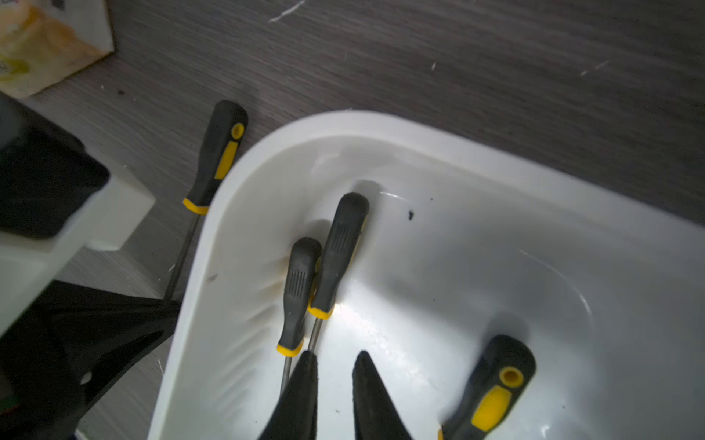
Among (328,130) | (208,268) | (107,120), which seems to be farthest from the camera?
(107,120)

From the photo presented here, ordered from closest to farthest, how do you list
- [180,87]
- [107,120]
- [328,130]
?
[328,130], [180,87], [107,120]

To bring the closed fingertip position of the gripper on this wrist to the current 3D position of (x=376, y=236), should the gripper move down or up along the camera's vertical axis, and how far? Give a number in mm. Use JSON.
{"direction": "up", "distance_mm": 43}

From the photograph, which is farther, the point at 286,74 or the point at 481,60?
the point at 286,74

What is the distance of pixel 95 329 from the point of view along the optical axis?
0.121 metres

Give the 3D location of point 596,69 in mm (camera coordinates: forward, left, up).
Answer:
(94, -98, 54)

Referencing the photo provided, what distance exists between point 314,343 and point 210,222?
9.2cm

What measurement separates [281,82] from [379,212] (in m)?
0.088

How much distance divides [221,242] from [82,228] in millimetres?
44

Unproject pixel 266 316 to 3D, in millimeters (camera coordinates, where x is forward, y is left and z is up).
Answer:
(143, 43, -52)

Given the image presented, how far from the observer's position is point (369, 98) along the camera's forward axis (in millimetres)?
123

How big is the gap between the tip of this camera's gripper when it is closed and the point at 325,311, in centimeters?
3.1

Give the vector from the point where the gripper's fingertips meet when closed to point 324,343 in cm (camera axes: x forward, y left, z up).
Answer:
(4.8, 0.9, -1.6)

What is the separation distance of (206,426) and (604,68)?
23.4 cm

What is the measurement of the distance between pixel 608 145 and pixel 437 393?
0.125m

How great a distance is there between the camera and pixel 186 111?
16.3 cm

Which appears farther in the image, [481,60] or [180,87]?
[180,87]

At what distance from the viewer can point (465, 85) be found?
0.358 feet

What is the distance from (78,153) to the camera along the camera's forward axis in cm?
8.6

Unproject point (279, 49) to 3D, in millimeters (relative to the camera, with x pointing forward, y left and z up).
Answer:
(136, 33, 89)

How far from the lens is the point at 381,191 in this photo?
0.121 meters

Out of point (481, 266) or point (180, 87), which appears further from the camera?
point (180, 87)

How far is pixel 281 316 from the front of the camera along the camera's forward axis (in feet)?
0.486

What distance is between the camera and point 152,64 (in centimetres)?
16.9

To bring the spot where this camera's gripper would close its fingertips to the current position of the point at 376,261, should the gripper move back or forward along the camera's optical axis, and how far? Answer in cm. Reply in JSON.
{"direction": "forward", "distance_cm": 3.2}

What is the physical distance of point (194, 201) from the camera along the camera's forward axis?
0.145 m

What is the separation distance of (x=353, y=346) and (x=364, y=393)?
0.069 meters
